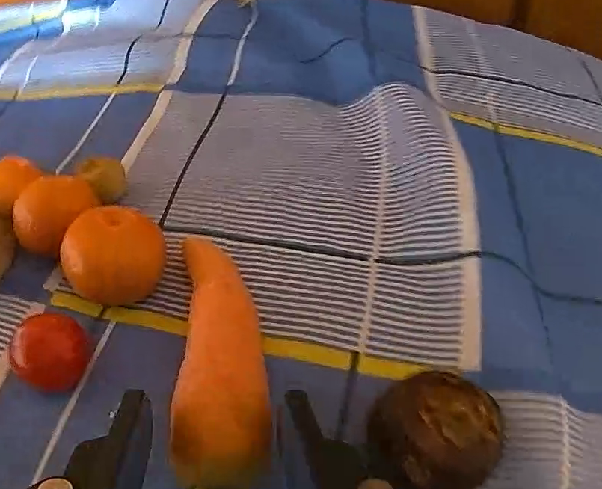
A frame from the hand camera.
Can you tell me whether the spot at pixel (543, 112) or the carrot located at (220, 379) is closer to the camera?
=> carrot located at (220, 379)
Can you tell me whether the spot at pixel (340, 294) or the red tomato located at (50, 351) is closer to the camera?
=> red tomato located at (50, 351)
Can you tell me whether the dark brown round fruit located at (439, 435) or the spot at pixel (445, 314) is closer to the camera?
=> dark brown round fruit located at (439, 435)
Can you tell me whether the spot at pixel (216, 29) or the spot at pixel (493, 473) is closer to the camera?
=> spot at pixel (493, 473)
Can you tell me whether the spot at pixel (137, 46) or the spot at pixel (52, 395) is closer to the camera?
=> spot at pixel (52, 395)
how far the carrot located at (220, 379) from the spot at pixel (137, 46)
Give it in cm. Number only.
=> 25.9
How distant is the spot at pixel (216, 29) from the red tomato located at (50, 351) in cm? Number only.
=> 24.1
